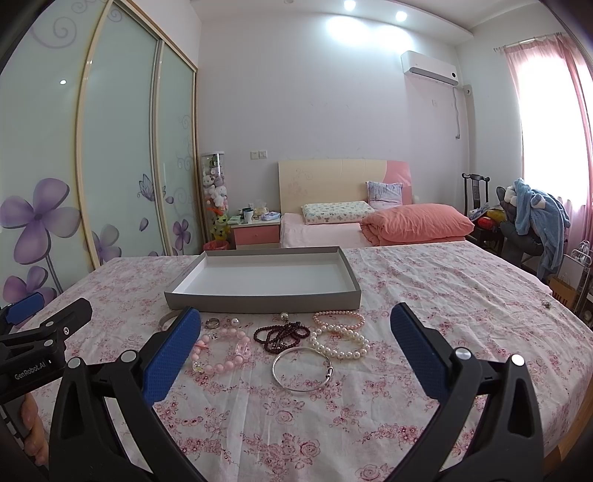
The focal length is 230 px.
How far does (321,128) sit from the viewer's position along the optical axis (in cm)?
223.2

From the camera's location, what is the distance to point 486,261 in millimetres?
449

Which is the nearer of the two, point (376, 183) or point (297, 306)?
point (297, 306)

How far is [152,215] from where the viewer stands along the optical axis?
4.730ft

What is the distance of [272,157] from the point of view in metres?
2.30

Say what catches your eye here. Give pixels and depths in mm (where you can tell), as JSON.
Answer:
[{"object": "bed", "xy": [327, 235], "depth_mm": 1703}, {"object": "pink bead bracelet", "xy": [222, 350]}, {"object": "shallow grey tray", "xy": [259, 299], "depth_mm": 333}, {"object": "wardrobe", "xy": [111, 148], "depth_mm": 916}, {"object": "thin silver bangle", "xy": [302, 369]}, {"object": "nightstand", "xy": [256, 231], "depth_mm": 2151}]

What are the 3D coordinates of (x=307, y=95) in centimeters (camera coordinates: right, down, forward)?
(11.8, -155.9, 211.0)

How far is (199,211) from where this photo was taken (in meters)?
2.36

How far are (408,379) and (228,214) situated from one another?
233.1cm

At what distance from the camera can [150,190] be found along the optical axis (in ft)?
4.59

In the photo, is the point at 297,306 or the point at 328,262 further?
the point at 328,262

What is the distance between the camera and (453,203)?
8.360 ft

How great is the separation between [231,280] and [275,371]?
257mm

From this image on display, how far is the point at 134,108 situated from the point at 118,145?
13.25 inches

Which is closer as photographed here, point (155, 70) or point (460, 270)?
point (460, 270)

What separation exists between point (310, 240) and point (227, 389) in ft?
4.73

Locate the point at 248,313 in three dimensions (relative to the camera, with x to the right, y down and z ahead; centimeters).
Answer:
(-7.6, 11.5, 34.6)

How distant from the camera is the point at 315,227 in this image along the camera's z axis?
75.65 inches
